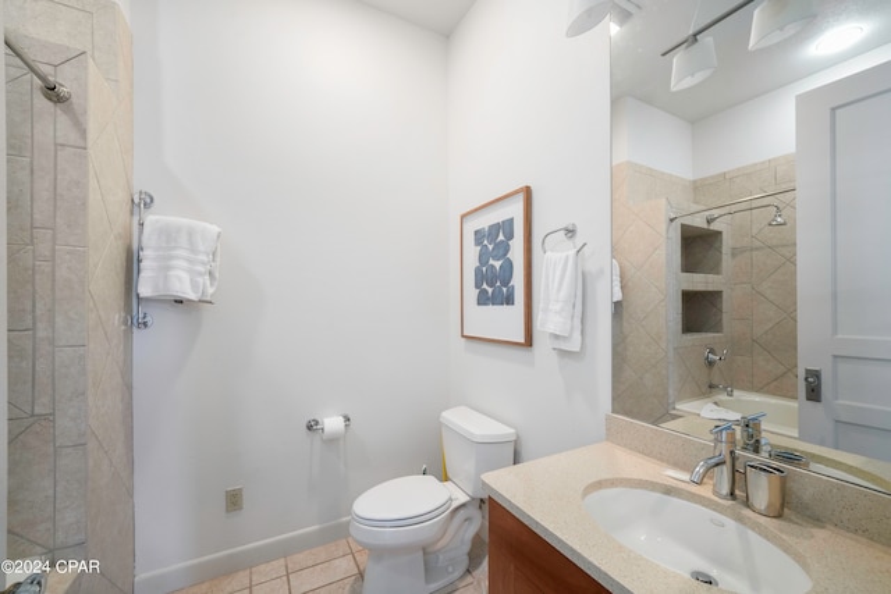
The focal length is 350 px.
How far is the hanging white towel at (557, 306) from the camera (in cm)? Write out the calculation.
Edge pixels: (564, 250), (560, 350)
Actual span ≈ 37.1 cm
Apparent span = sqrt((564 - 560)^2 + (350 - 250)^2) = 100 px
Distance from the camera = focal length * actual span / apparent span = 350 * 37.1 / 100 = 129.8 cm
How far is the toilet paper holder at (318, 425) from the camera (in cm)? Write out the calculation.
Edge pixels: (305, 425), (350, 420)
Actual span ≈ 23.3 cm
Apparent span = sqrt((350 - 305)^2 + (425 - 420)^2) = 45 px
Distance from the camera = focal length * actual span / apparent span = 350 * 23.3 / 45 = 181.2 cm
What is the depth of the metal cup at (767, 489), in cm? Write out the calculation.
Edge pixels: (765, 463), (766, 516)
Actual span ≈ 11.8 cm
Apparent span = sqrt((766 - 765)^2 + (516 - 463)^2) = 53 px
Distance from the camera = focal length * actual span / apparent span = 350 * 11.8 / 53 = 77.9 cm
